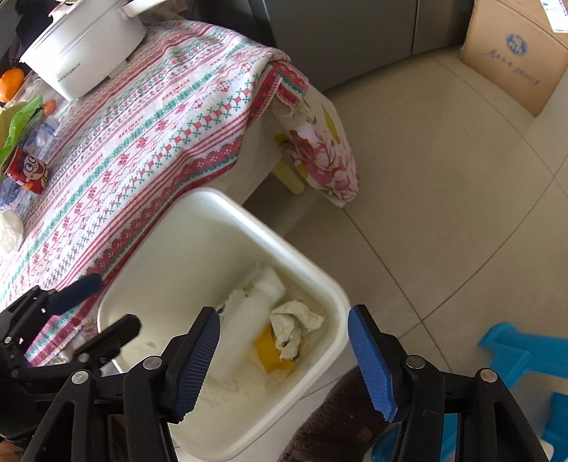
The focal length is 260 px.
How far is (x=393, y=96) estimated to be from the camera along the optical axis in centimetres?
58.6

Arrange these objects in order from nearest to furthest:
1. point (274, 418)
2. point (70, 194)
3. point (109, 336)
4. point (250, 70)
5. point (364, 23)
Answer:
point (109, 336) → point (274, 418) → point (250, 70) → point (70, 194) → point (364, 23)

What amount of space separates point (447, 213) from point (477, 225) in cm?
7.9

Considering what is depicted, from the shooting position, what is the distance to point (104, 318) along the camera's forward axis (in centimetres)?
24.9

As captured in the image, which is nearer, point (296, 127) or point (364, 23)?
point (296, 127)

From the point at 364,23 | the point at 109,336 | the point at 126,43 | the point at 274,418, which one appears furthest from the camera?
the point at 364,23

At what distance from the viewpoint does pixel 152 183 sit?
22.2 cm

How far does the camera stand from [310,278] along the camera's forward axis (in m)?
0.232

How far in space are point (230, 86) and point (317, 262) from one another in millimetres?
354

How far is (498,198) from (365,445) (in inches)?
22.94

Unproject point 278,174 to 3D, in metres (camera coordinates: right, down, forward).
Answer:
(-0.011, -0.120, 0.480)

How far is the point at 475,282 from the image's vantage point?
0.426m

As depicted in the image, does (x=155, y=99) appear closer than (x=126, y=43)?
Yes

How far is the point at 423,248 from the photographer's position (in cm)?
46.7

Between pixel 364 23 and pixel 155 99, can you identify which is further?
pixel 364 23

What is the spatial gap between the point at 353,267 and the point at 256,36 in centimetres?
51.2

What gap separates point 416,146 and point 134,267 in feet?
1.958

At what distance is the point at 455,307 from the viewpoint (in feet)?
1.382

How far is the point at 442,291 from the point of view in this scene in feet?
1.432

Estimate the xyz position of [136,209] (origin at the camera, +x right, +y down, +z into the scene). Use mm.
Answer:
(-142, -29, 225)

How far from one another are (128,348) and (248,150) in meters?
0.286

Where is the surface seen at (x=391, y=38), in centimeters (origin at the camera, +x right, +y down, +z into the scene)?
(27.0, -51.0, 49.3)

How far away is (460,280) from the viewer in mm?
435
